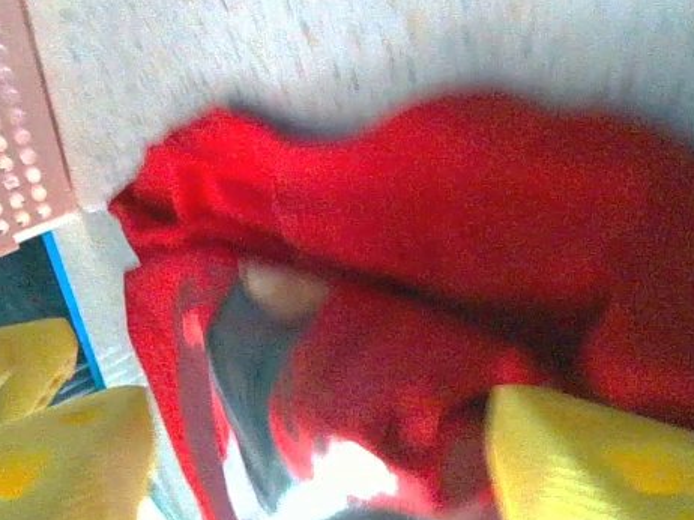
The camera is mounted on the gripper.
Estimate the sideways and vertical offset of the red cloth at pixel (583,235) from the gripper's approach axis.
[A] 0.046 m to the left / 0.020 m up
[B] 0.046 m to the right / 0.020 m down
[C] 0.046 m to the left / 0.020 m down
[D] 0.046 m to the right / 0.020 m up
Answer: D
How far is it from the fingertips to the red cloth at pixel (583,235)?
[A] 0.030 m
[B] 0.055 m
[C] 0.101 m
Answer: B
